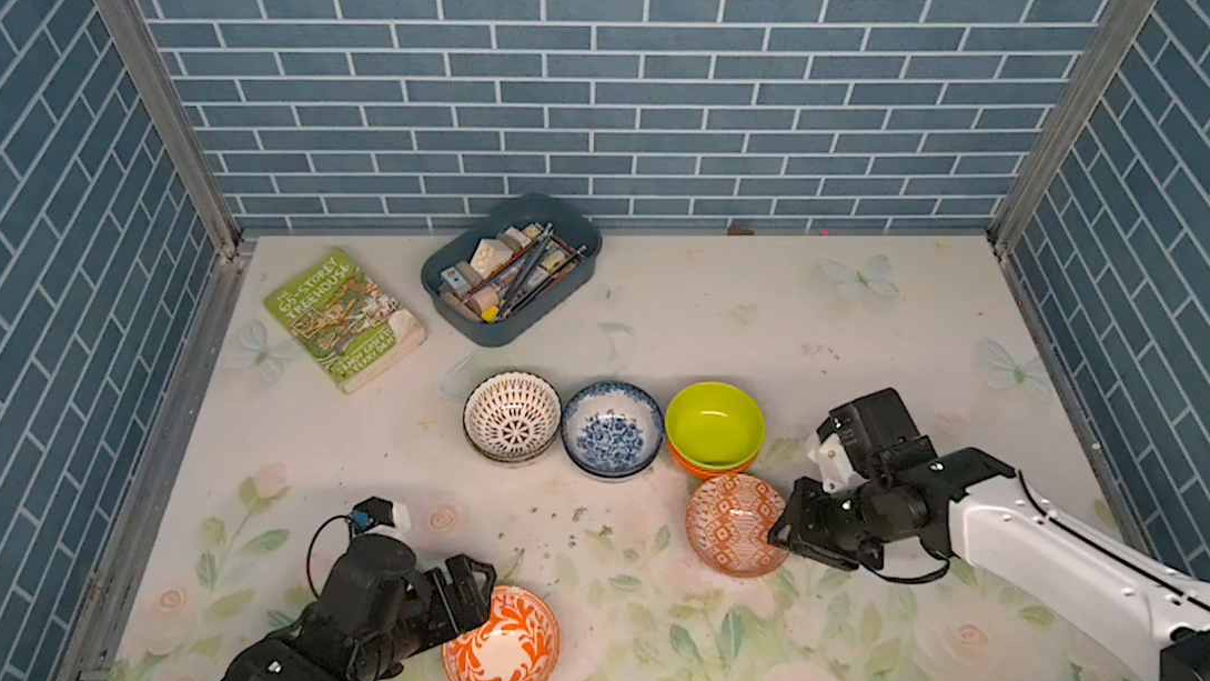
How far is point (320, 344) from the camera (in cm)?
106.7
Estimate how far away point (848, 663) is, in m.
0.84
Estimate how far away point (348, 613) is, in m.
0.63
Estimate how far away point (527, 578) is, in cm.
89.7
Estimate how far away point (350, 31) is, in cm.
100.8
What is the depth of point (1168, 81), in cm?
93.8
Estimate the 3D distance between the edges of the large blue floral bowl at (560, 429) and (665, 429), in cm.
12.4
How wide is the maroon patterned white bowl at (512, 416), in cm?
11.9
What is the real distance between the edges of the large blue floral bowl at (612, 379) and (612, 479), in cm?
11.6
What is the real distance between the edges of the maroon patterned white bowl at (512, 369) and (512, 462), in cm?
11.1
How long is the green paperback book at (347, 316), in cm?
21.4
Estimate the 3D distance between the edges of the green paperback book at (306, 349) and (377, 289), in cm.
12.2
